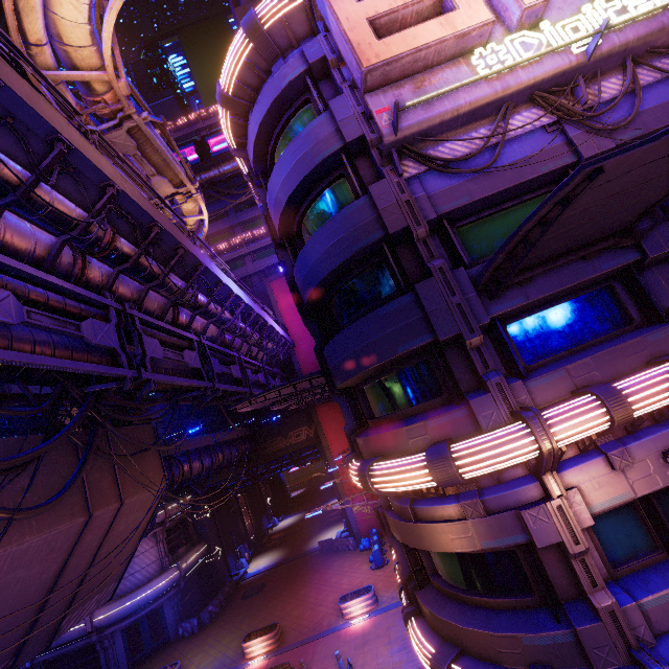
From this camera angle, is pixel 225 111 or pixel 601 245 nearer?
pixel 601 245

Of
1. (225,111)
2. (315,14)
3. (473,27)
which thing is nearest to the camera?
(473,27)

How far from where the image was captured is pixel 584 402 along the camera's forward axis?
685cm

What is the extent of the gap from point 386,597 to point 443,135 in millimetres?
23764

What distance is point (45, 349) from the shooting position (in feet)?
25.0

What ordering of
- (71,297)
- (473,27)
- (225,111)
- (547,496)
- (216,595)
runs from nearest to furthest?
(547,496) → (473,27) → (71,297) → (225,111) → (216,595)

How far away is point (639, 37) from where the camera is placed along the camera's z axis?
827 centimetres

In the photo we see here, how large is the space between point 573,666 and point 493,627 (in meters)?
1.44

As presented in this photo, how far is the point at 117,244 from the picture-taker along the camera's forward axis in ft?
32.3

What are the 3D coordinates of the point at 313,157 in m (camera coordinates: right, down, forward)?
(-0.63, -5.21, 9.84)

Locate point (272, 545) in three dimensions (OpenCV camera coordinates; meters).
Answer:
(-7.19, 24.36, 38.69)

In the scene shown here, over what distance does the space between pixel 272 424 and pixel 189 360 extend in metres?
21.4

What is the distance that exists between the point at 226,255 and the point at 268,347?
75.9 feet

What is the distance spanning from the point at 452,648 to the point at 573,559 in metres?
3.85

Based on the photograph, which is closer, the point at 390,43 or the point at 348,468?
the point at 390,43

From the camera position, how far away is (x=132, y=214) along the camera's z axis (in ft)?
32.8

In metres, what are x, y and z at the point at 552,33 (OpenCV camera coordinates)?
(5.48, -7.56, 8.41)

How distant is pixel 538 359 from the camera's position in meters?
8.53

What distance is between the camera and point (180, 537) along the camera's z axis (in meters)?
30.2

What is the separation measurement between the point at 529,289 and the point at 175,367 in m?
12.2

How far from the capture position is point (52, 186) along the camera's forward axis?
8.24 meters

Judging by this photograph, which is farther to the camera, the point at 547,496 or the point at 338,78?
the point at 338,78

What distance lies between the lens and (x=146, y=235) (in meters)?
11.0
